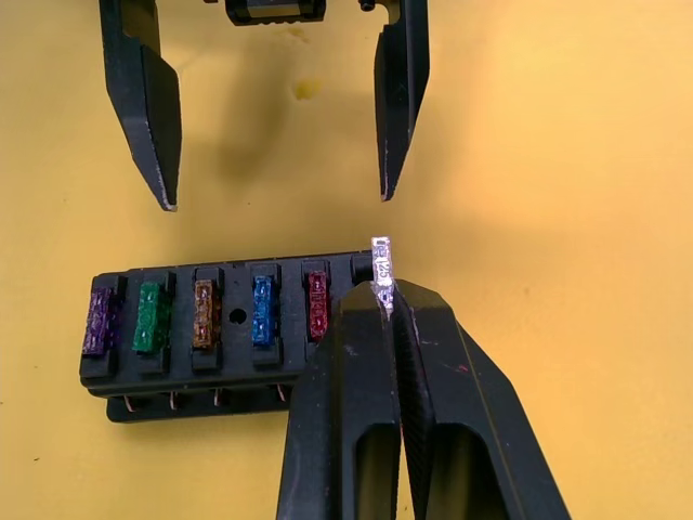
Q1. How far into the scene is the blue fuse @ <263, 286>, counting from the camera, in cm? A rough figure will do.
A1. 12 centimetres

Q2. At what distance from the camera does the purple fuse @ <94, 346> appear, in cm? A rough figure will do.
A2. 11 centimetres

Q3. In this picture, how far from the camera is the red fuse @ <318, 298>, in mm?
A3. 116 millimetres

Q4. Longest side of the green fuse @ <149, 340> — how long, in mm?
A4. 19 millimetres

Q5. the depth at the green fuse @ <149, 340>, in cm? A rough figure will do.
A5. 11 centimetres

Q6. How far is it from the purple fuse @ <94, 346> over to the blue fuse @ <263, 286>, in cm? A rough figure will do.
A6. 5 centimetres

